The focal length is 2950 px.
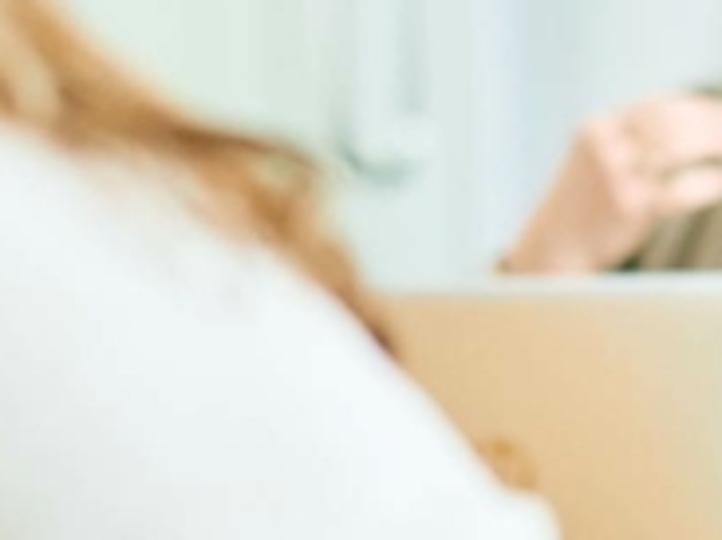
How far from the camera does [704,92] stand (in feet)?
10.2

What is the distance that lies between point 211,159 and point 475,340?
4.14 feet

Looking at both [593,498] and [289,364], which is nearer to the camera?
[289,364]

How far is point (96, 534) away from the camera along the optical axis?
561 mm

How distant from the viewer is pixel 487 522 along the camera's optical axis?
2.10ft

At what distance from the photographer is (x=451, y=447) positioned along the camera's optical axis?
0.67m

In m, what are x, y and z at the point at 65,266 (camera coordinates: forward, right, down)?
(0.60, -0.06, 0.00)

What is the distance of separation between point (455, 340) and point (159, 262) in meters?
1.33

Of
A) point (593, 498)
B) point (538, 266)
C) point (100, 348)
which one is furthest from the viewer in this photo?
point (538, 266)

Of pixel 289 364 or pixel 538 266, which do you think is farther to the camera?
pixel 538 266

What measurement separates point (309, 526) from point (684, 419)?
1.33 m

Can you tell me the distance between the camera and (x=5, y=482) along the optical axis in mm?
557

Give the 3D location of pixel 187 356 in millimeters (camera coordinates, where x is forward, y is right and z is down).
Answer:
(601, -34, 17)

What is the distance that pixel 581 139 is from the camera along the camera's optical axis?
3.02 meters

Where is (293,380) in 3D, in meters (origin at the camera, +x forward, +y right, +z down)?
(0.62, -0.01, 0.02)

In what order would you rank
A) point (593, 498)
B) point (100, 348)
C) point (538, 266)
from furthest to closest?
point (538, 266)
point (593, 498)
point (100, 348)

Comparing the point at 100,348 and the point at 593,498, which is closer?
the point at 100,348

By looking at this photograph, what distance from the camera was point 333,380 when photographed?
0.63 m

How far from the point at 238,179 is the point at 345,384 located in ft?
0.26

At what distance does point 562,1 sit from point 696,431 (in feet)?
7.79

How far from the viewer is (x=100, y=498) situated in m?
0.56

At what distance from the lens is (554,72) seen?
167 inches
